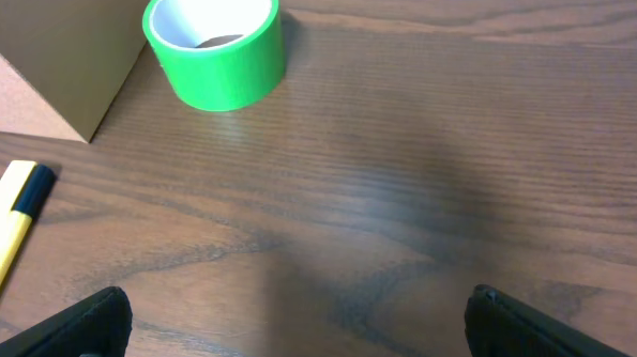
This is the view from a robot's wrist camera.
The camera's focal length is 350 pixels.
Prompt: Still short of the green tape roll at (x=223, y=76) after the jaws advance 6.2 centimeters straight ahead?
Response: yes

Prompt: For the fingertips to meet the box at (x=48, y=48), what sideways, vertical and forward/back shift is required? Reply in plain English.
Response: 13.9 centimeters to the left, 6.2 centimeters up and 13.5 centimeters forward from the fingertips.

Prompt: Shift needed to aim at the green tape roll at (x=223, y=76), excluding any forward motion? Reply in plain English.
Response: Slide 4.5 centimeters to the left and 4.5 centimeters up.

